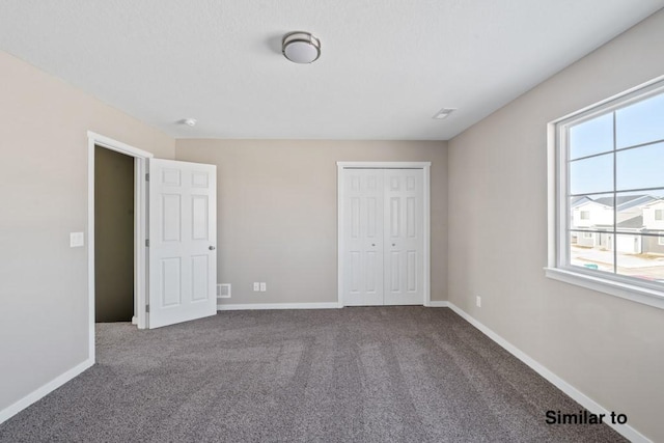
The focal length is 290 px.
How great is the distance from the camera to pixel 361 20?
1.64 metres

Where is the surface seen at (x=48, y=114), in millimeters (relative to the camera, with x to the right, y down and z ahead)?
(-2151, -810, 2221)

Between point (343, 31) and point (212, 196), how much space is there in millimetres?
2860

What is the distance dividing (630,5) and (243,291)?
14.4 ft

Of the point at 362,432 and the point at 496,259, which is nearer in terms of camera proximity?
the point at 362,432

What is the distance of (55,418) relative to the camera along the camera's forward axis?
192cm

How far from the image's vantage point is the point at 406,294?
431 centimetres

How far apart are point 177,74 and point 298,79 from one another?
0.92m

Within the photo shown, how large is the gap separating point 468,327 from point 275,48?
136 inches

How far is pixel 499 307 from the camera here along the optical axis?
3.03 metres

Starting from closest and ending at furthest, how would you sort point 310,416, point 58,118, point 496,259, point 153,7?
point 153,7, point 310,416, point 58,118, point 496,259

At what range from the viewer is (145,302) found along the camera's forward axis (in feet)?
11.3

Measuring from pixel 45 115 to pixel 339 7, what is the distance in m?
2.31

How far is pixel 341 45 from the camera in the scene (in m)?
1.87

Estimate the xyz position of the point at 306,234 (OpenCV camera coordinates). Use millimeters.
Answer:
(-365, 193, 4203)

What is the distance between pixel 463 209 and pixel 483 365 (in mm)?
1948

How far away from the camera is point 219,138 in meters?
4.11

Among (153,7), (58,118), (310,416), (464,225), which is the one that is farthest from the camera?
(464,225)

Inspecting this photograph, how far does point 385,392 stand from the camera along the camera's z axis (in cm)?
218

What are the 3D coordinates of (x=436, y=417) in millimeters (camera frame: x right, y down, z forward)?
(681, 1280, 1913)

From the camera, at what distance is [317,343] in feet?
9.95

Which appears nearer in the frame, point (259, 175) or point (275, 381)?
point (275, 381)

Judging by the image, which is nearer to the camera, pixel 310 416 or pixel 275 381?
pixel 310 416
